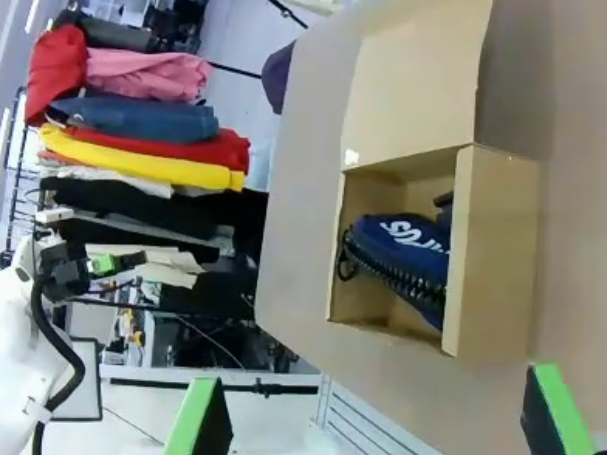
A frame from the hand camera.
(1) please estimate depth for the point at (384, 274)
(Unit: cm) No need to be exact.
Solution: 52 cm.
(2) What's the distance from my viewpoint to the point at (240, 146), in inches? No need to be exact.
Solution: 82 in.
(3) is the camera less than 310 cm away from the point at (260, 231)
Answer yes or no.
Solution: Yes.
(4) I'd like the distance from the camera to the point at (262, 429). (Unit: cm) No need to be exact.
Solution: 139 cm.
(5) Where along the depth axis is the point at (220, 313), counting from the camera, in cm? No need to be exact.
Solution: 303 cm.
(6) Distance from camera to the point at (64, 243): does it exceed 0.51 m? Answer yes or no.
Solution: Yes.
